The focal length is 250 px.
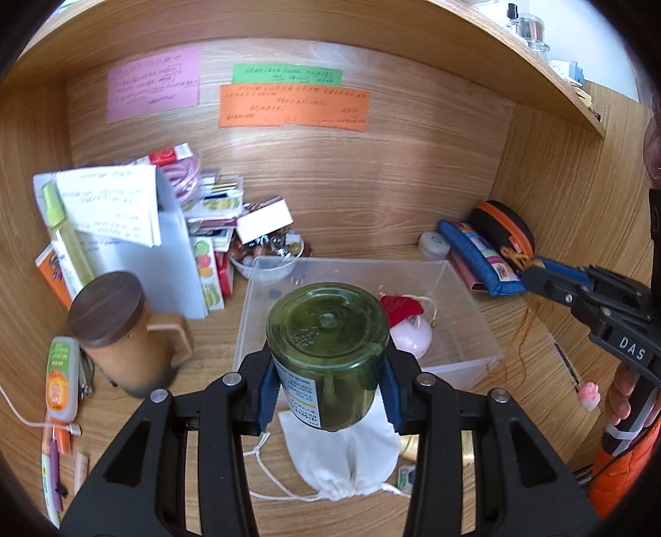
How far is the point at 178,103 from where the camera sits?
0.239 m

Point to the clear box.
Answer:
[475,326]

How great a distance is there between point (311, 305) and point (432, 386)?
0.051m

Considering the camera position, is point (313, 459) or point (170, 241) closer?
point (313, 459)

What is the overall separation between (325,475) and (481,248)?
0.415 meters

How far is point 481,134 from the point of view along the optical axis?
37.3 cm

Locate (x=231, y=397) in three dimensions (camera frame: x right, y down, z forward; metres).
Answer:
(-0.031, 0.040, 0.067)

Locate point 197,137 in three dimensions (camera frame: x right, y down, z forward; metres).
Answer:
(-0.182, -0.178, 0.280)

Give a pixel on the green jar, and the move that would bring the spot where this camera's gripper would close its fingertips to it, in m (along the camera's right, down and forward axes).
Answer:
[329,351], offset (0.000, -0.010, -0.058)

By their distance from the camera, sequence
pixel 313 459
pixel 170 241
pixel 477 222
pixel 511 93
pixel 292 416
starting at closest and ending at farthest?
pixel 313 459
pixel 292 416
pixel 170 241
pixel 511 93
pixel 477 222

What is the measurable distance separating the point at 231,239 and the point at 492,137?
510mm

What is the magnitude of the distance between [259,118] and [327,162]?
0.400 feet

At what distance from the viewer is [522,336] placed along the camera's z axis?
323 mm

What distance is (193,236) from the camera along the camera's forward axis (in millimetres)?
253

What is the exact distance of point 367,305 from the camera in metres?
0.088

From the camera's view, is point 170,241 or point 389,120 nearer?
point 170,241

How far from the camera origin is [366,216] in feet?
1.428

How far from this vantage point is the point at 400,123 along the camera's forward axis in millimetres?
342

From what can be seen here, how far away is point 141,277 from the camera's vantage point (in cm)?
24.9
